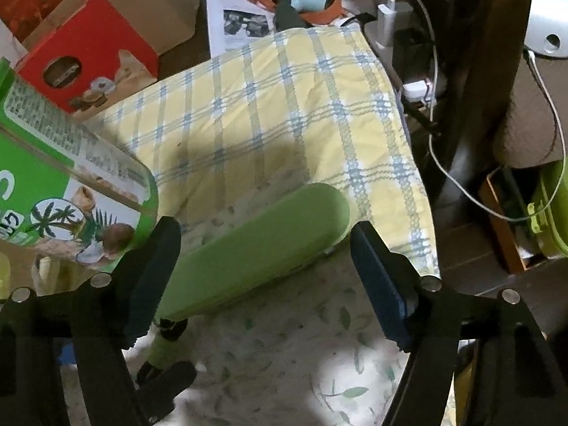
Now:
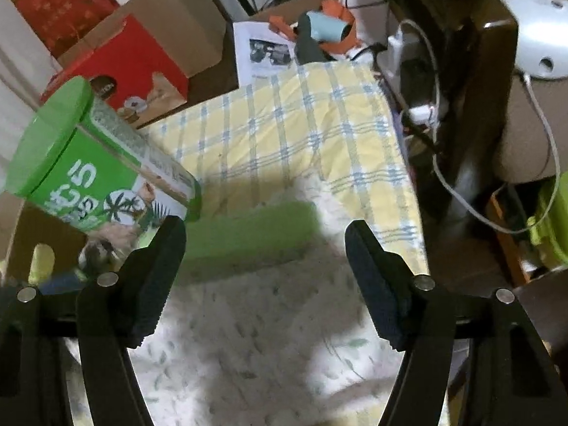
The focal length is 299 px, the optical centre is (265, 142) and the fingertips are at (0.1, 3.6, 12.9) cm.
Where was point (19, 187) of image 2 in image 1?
out of view
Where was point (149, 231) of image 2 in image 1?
[94, 245]
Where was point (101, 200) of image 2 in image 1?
[26, 213]
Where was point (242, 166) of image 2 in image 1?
[205, 159]
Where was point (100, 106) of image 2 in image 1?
[19, 93]
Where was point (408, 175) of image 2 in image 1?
[417, 169]
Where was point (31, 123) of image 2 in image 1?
out of view
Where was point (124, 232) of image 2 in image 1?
[64, 248]
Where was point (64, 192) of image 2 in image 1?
out of view
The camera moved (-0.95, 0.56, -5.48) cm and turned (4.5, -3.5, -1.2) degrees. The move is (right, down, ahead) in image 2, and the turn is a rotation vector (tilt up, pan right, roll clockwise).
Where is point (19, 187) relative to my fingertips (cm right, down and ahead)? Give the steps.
Same point in image 1: out of view, so can't triangulate
Depth ~ 14.2 cm
Right of the camera ~ -15.8 cm
Down from the camera ~ 2.9 cm
From the fingertips = (right, down, depth) - fingertips = (-15.8, 2.9, 14.2) - (0.1, 3.6, 12.9) = (-15.9, -0.7, 1.3) cm
Between the fingers? no
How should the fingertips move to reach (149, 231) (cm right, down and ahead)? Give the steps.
Same point in image 1: (94, 245)
Lens distortion: too large to triangulate
Depth ~ 21.3 cm
Right of the camera ~ -9.0 cm
Down from the camera ~ 6.9 cm
From the fingertips = (right, down, depth) - fingertips = (-9.0, 6.9, 21.3) - (0.1, 3.6, 12.9) = (-9.1, 3.3, 8.4) cm
Between the fingers? no
